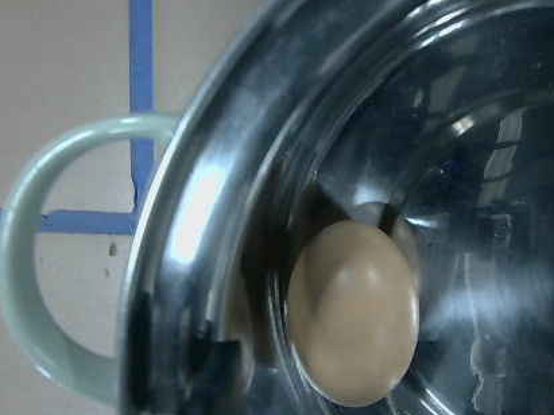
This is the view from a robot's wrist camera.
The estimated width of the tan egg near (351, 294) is 0.04 meters.
